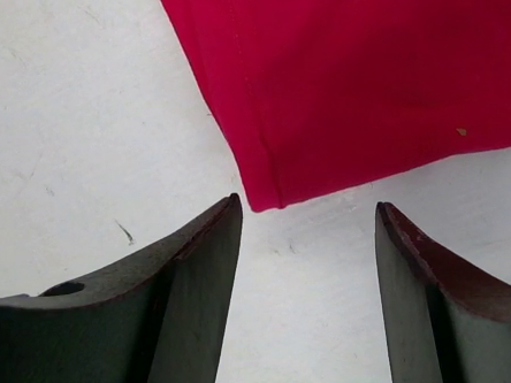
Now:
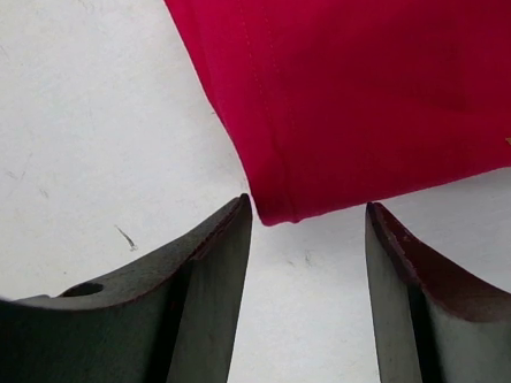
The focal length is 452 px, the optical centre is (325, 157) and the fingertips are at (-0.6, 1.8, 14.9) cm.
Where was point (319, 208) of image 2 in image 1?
[302, 195]
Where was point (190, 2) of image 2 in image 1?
[191, 19]
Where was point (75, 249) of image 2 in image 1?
[76, 244]
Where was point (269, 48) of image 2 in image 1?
[258, 57]
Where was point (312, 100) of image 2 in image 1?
[294, 100]
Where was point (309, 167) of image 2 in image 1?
[292, 157]
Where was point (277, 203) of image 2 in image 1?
[265, 191]
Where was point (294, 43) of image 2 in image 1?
[279, 52]
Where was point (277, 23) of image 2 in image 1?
[265, 35]
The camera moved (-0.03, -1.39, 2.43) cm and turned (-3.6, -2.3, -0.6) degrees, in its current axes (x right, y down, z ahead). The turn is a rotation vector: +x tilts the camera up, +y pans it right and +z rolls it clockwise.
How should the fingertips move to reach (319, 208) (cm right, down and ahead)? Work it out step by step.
Match in image 1: (302, 195)
Lens distortion: small
Without the rotation = (302, 195) rotated by (3.6, 2.3, 0.6) degrees = (320, 166)
Parallax in y = 166 - 208 = -42 px
Pixels from centre = 166 - 157 = 9 px
Depth = (focal length × move down - pixels from centre × move ahead) / parallax = (452 × (-1.39) - 9 × 2.43) / (-42) = (-628.28 - 21.87) / (-42) = -650.15 / (-42) = 15.5 cm
Right of the camera = (x - centre x) × depth / focal length = (319 - 325) × 15.5 / 452 = -0.2 cm
Down from the camera = (y - centre y) × depth / focal length = (208 - 157) × 15.5 / 452 = 1.7 cm
From the fingertips = (right, down, depth) - fingertips = (-0.2, 1.7, 15.5) - (-0.6, 1.8, 14.9) = (0.4, -0.1, 0.6) cm
Between the fingers? yes
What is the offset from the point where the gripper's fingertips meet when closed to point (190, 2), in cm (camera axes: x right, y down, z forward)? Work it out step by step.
Match in image 1: (191, 19)
Lens distortion: small
Without the rotation = (191, 19) rotated by (3.6, 2.3, 0.6) degrees = (209, -12)
Parallax in x = 209 - 190 = 19 px
Pixels from centre = 209 - 325 = -116 px
Depth = (focal length × move right - pixels from centre × move ahead) / parallax = (452 × (-0.03) - (-116) × 2.43) / 19 = (-13.56 - (-281.88)) / 19 = 268.32 / 19 = 14.1 cm
Right of the camera = (x - centre x) × depth / focal length = (190 - 325) × 14.1 / 452 = -4.2 cm
Down from the camera = (y - centre y) × depth / focal length = (2 - 157) × 14.1 / 452 = -4.8 cm
From the fingertips = (right, down, depth) - fingertips = (-4.2, -4.8, 14.1) - (-0.6, 1.8, 14.9) = (-3.6, -6.6, -0.8) cm
Between the fingers? no
